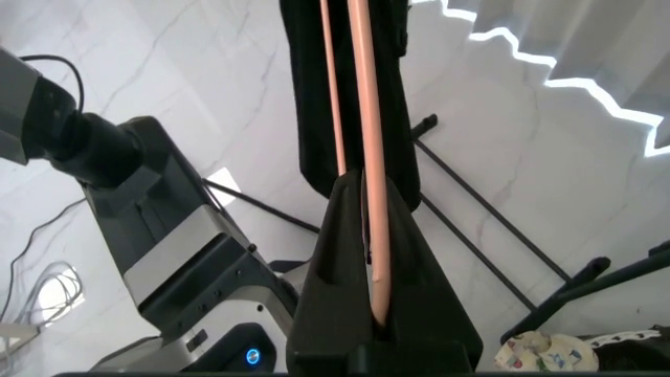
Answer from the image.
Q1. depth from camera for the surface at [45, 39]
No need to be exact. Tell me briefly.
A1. The camera is 201 cm from the surface at [45, 39].

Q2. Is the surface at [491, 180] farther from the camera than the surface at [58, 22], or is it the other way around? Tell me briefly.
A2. Farther: the surface at [58, 22]

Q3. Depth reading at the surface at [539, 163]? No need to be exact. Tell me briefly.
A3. It's 117 cm away.

